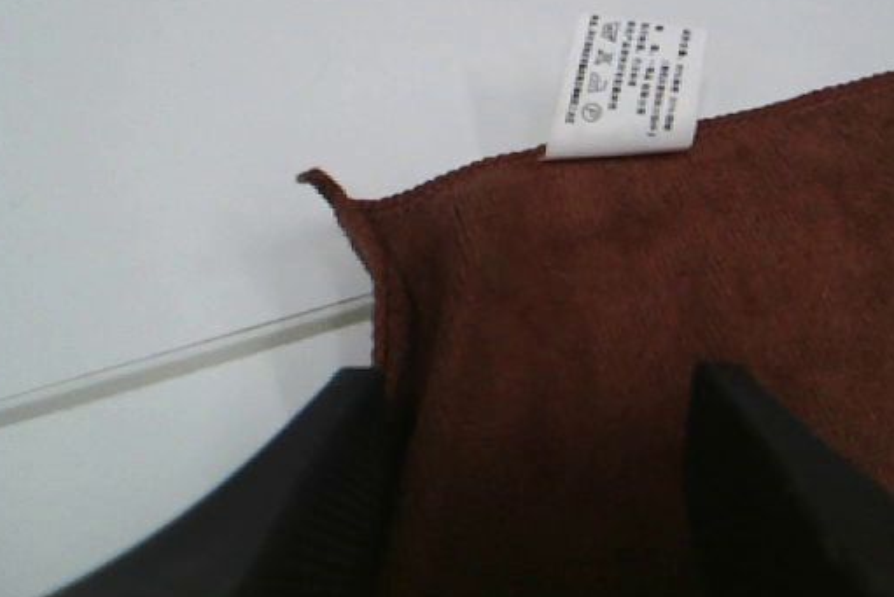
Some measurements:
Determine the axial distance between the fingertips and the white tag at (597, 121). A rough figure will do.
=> The white tag at (597, 121): 7 centimeters.
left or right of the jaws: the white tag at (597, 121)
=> Right, that's it.
